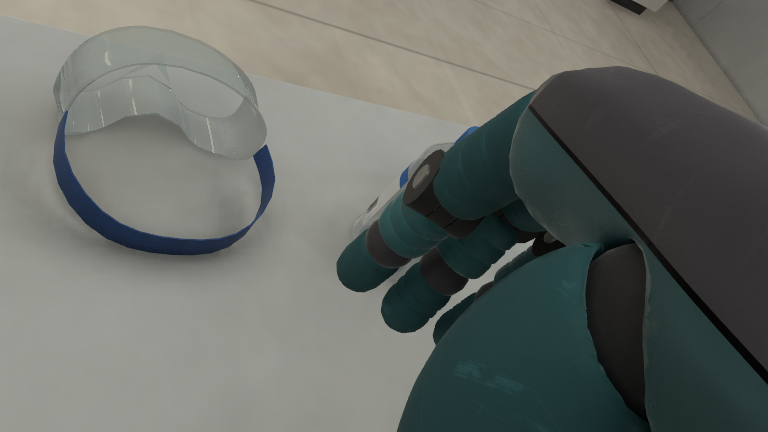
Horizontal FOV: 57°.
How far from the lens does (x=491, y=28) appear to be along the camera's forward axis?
3.592 m

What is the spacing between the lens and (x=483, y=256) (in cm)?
18.3

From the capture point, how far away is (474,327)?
0.294 ft

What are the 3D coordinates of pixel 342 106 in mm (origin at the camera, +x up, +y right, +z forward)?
(117, -44, 756)

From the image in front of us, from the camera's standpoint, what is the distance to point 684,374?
6.6 centimetres

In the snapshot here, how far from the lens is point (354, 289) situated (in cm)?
19.3

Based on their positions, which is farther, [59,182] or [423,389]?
[59,182]

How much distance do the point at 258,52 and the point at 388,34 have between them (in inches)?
30.21

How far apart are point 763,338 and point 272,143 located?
2.011ft

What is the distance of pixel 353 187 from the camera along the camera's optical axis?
2.252 feet

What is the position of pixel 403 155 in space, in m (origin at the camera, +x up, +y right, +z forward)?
(0.066, 0.021, 0.770)

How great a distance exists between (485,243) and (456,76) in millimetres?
2938

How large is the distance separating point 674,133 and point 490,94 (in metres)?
3.123

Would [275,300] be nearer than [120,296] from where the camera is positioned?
No

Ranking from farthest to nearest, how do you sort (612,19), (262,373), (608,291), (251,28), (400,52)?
(612,19) → (400,52) → (251,28) → (262,373) → (608,291)

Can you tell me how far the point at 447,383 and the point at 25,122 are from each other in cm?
50.2

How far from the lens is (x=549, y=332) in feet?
0.267

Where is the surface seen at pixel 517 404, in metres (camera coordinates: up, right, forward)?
(-0.022, 0.016, 0.082)

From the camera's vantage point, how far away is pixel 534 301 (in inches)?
3.32

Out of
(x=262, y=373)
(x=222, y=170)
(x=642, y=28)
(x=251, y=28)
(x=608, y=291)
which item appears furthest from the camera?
(x=642, y=28)

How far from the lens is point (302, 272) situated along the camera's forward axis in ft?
1.909

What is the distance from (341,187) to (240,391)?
0.249 m
